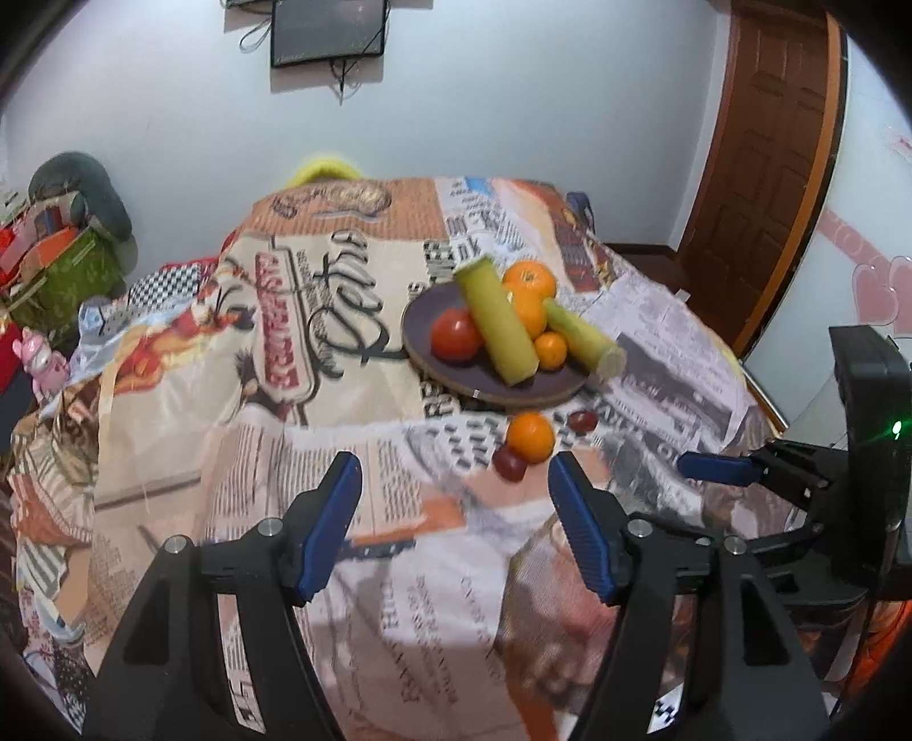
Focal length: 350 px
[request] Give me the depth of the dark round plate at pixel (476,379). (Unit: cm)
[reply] 30.9
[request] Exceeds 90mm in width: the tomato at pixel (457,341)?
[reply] No
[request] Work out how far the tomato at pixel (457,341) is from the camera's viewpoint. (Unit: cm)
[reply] 29.9
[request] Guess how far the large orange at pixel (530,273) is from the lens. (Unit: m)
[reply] 0.367
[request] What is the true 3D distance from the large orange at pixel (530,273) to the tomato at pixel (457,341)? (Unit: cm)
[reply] 13.2
